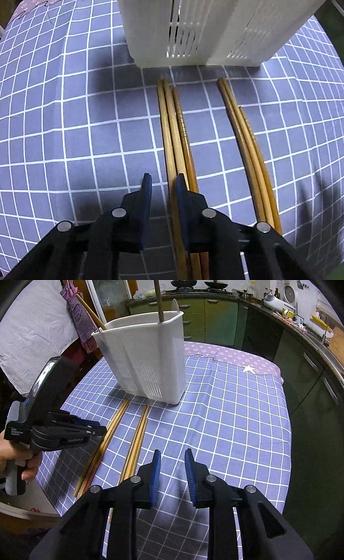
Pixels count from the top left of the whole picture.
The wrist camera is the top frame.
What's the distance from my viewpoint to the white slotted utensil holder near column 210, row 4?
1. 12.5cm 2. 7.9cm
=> 2. 7.9cm
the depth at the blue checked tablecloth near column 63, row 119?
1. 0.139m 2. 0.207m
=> 1. 0.139m
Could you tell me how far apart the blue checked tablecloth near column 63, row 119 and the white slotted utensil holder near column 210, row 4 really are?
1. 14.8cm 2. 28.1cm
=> 1. 14.8cm
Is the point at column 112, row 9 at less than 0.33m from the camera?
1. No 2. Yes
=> 2. Yes
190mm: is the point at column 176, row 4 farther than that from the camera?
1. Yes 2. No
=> 2. No
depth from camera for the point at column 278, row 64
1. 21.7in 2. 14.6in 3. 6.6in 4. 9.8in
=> 3. 6.6in
